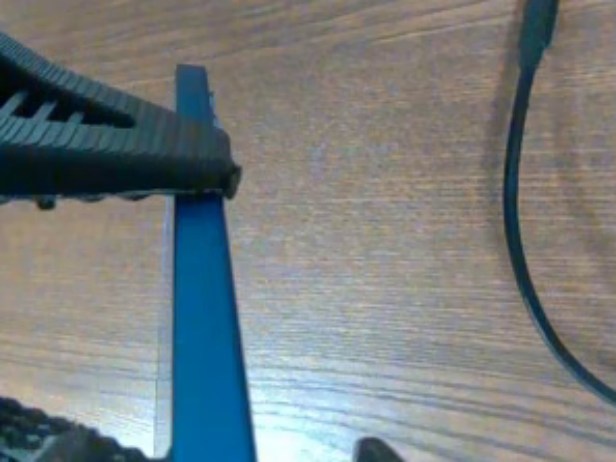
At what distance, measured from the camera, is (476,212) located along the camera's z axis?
252 mm

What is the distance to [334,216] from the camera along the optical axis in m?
0.283

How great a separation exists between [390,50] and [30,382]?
0.302 m

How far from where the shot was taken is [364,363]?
281mm

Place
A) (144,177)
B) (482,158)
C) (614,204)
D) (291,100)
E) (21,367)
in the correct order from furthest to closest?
(21,367) → (291,100) → (482,158) → (614,204) → (144,177)

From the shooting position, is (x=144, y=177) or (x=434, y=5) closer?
(x=144, y=177)

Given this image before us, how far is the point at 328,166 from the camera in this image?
28.2cm

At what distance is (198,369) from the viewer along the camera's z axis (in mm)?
78

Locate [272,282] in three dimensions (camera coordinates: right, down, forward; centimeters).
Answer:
(-1.7, 2.3, 30.2)

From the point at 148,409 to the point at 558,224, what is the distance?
0.226 meters

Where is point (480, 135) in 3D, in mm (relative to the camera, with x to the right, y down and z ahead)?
(60, -34, 248)

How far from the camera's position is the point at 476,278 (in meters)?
0.254

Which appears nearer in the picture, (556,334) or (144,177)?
(144,177)

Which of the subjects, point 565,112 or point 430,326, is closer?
point 565,112

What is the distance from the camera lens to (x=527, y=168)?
0.241 metres

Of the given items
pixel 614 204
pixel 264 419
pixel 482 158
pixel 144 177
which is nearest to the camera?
pixel 144 177

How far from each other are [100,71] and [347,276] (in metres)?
0.181

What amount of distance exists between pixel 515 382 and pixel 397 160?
91mm

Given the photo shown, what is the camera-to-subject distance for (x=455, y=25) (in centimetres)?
25.0

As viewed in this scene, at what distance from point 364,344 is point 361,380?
0.015m

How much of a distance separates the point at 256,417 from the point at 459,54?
0.181 metres

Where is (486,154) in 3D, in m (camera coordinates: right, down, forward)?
(0.062, -0.027, 0.248)

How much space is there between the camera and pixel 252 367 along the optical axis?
312 millimetres
